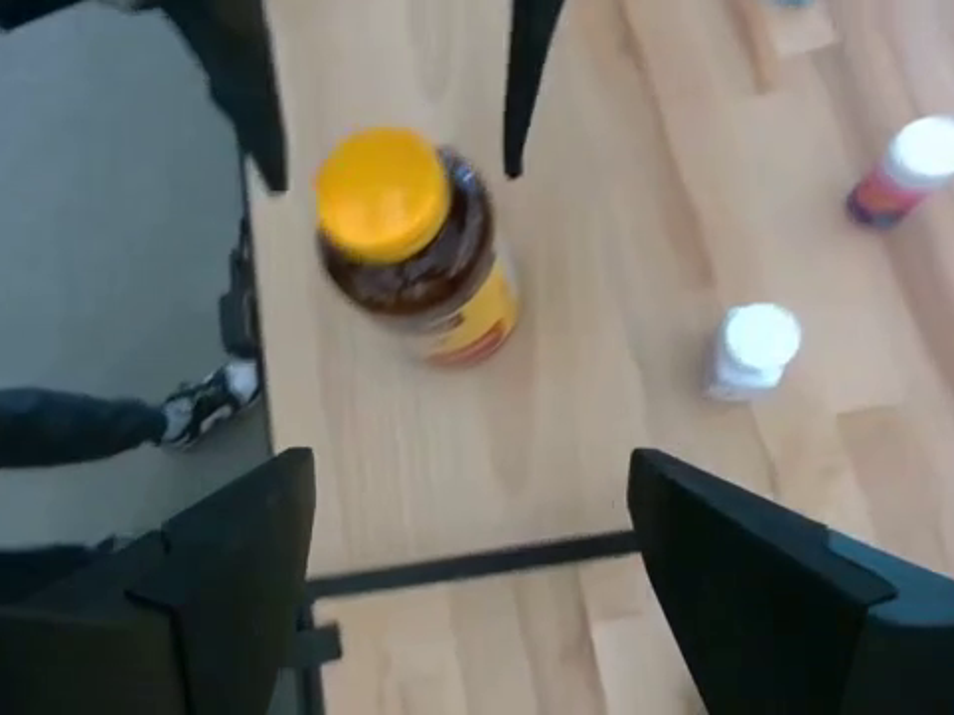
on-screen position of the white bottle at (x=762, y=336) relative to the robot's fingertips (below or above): Above
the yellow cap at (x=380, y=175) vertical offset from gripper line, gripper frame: Up: 3.9 cm
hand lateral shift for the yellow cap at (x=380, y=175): Left: 2.4 cm
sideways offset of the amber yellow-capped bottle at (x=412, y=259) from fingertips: Left: 1.4 cm
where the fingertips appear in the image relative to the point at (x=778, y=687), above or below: Above
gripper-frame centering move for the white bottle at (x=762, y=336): Right: 18.4 cm, down: 5.8 cm
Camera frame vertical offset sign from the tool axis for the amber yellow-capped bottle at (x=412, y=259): Up
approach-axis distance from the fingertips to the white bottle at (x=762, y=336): 25.1 cm
